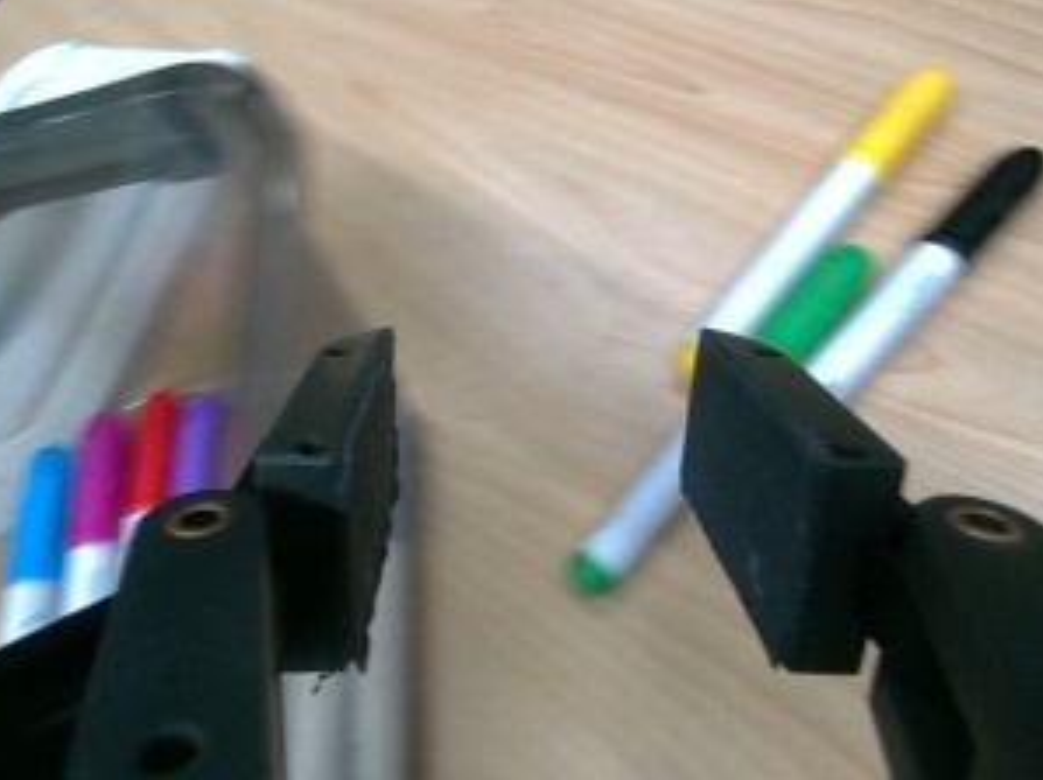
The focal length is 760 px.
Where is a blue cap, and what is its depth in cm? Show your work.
Location: (43, 501)
Edges: (33, 577), (45, 448)
Size in the image = √((45 - 33)² + (577 - 448)²) = 130 px
Real size ≈ 4.3 cm
Depth = focal length · real size / size in the image = 760 · 4.3 / 130 = 25.1 cm
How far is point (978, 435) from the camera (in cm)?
21.5
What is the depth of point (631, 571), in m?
0.226
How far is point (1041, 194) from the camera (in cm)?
23.7
